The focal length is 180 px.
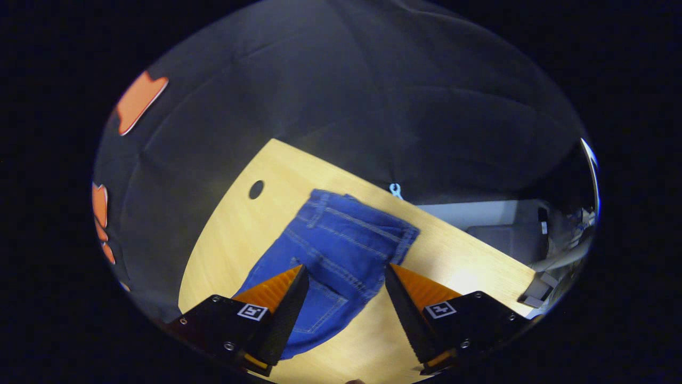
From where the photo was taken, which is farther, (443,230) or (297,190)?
(297,190)

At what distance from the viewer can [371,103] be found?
0.413m

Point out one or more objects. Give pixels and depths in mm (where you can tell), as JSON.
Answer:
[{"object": "wooden table", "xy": [240, 229], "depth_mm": 370}, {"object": "small blue clip", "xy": [395, 189]}]

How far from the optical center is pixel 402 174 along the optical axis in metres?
0.686

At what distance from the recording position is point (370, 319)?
0.184 metres

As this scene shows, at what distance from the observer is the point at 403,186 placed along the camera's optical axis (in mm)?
768

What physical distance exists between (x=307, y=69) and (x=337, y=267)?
1.594 feet

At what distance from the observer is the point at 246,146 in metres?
0.418

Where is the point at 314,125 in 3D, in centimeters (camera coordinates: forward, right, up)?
(45.2, -8.1, 23.1)

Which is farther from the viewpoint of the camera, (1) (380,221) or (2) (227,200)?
(2) (227,200)

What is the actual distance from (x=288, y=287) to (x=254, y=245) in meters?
0.278

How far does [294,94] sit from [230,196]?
1.264ft

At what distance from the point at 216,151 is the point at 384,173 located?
0.601 meters

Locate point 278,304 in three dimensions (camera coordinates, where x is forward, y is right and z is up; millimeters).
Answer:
(77, -38, -73)

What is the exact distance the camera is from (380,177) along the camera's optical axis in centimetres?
70.1

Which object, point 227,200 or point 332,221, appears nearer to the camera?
point 332,221

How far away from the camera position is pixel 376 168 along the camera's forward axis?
648mm

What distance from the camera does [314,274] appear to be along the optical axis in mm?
241
